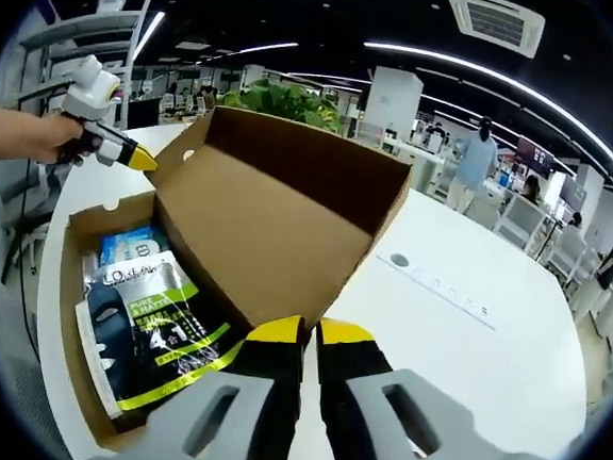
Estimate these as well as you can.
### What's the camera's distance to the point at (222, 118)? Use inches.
About 11.1 inches.

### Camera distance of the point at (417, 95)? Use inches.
Around 172.1 inches.

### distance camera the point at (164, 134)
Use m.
Close to 0.973 metres.

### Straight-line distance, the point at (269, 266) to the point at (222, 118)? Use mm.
roughly 236 millimetres

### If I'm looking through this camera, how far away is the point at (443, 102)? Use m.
About 4.522 metres.

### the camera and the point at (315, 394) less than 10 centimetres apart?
No.

